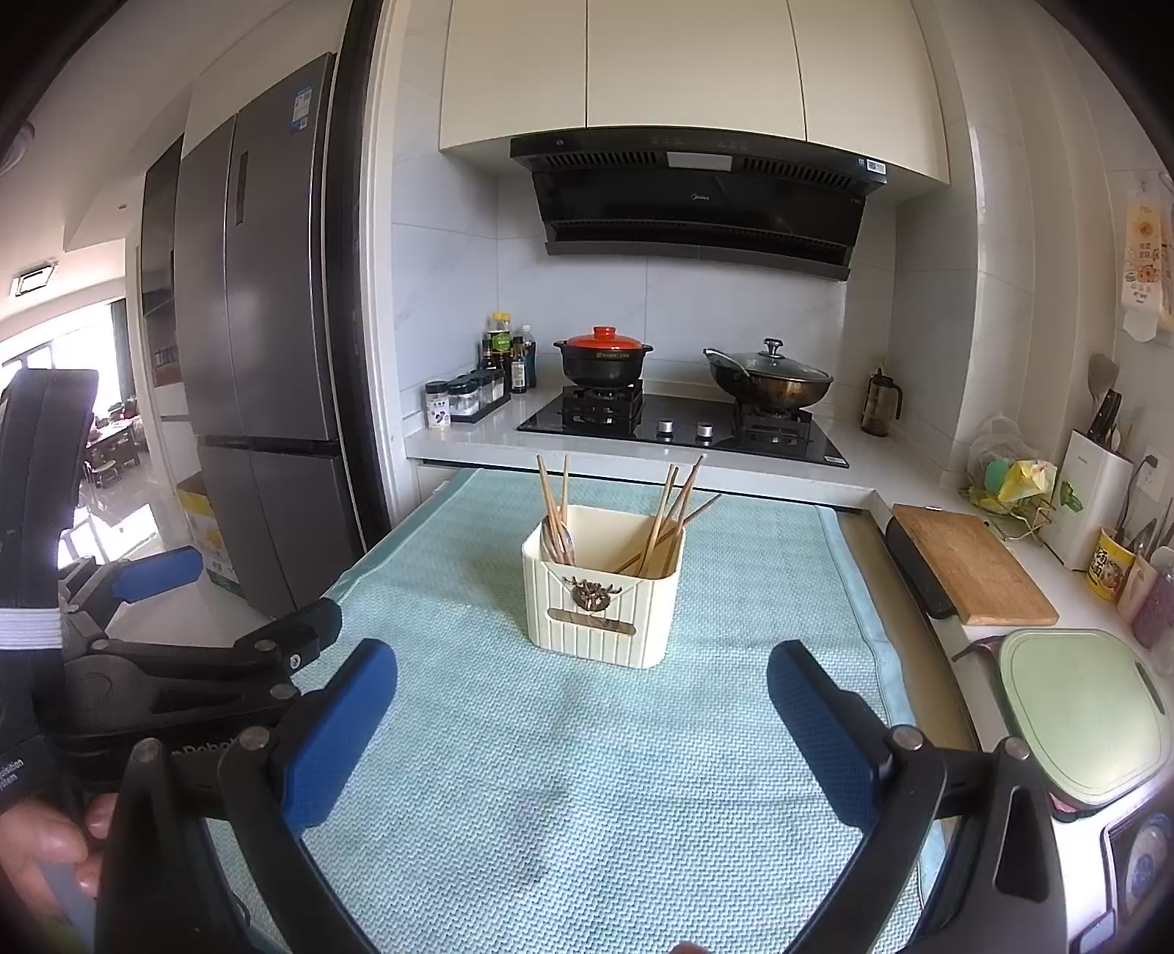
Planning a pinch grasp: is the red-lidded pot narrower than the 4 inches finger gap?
No.
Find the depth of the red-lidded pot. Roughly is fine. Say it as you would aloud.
Forty-one inches.
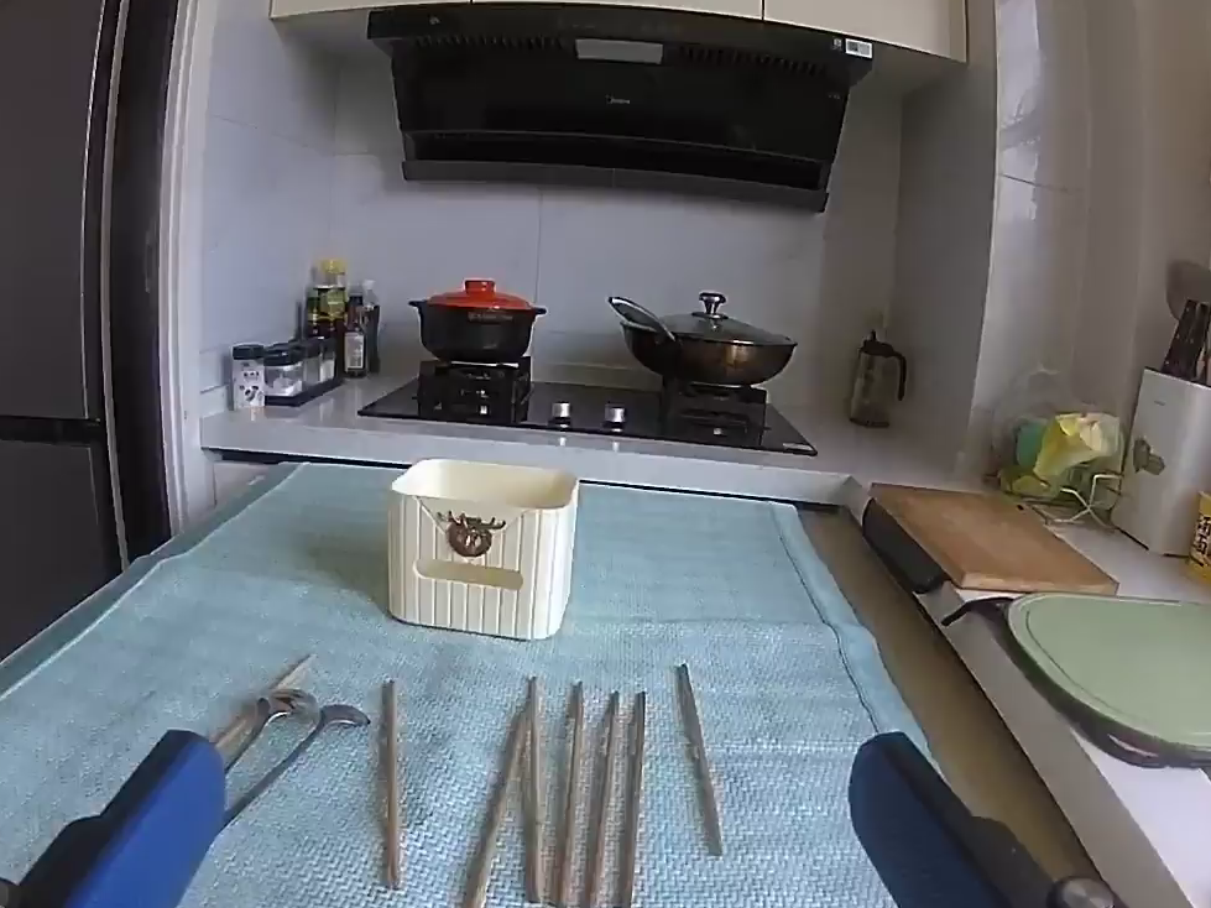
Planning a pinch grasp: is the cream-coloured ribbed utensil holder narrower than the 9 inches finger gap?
Yes.
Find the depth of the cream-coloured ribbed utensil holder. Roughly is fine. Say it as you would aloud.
Twenty-six inches.
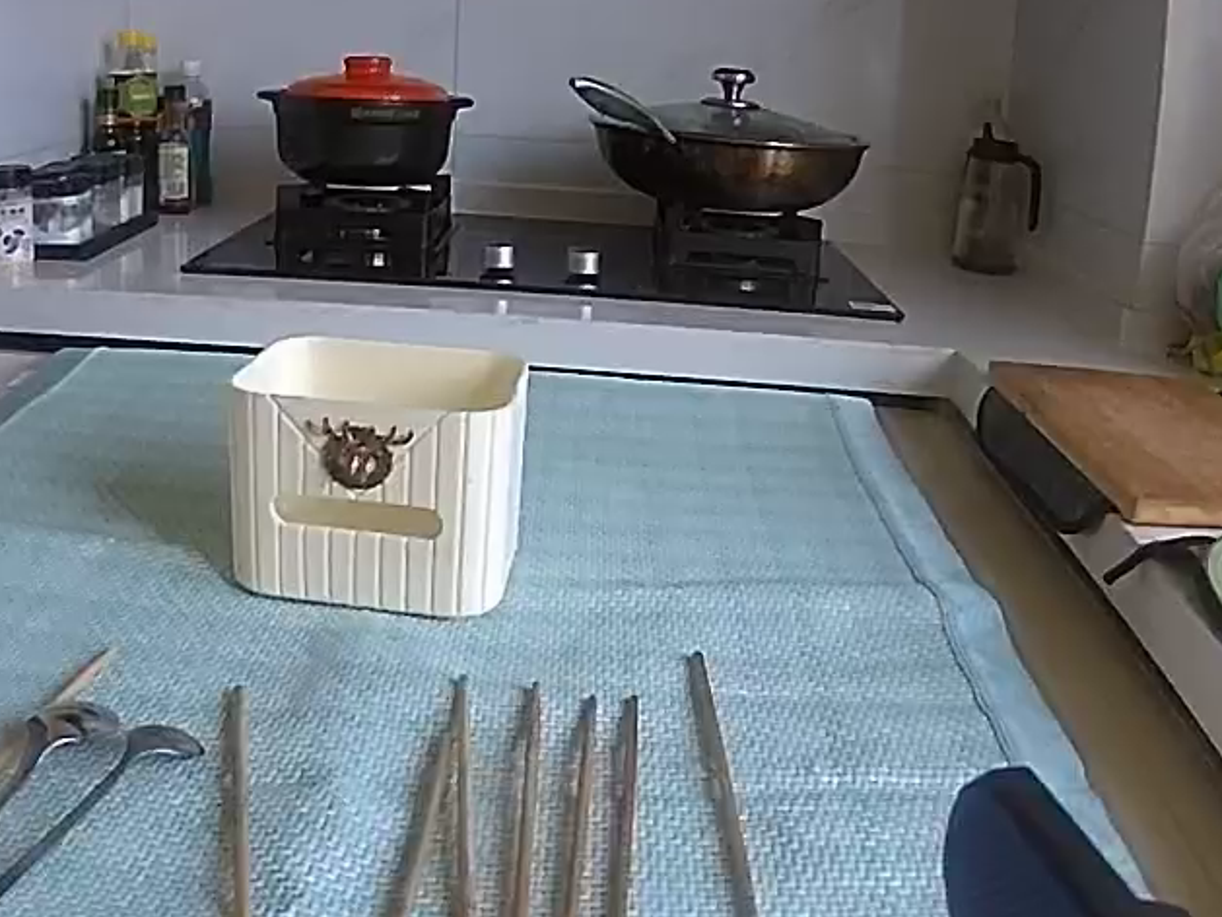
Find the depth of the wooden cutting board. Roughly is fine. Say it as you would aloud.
Thirty inches.
